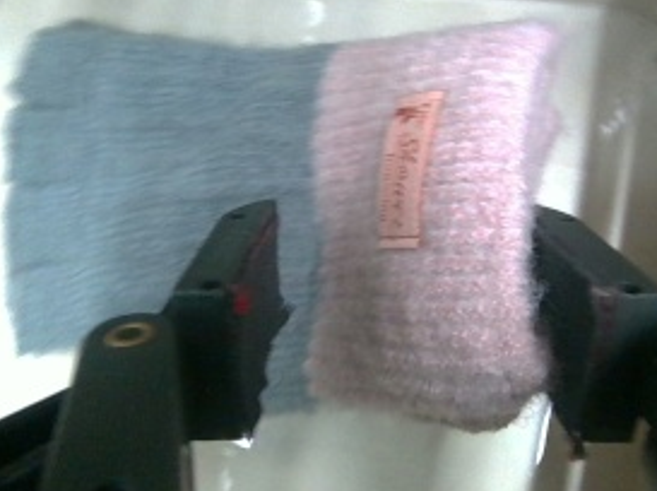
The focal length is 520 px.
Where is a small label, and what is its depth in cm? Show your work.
Location: (405, 174)
Edge pixels: (393, 246), (418, 94)
Span in the image = sqrt((418 - 393)^2 + (246 - 94)^2) = 154 px
True span: about 3.3 cm
Depth = focal length * true span / span in the image = 520 * 3.3 / 154 = 11.1 cm
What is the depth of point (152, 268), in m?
0.142
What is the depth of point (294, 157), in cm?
14.3
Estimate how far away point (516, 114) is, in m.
0.091
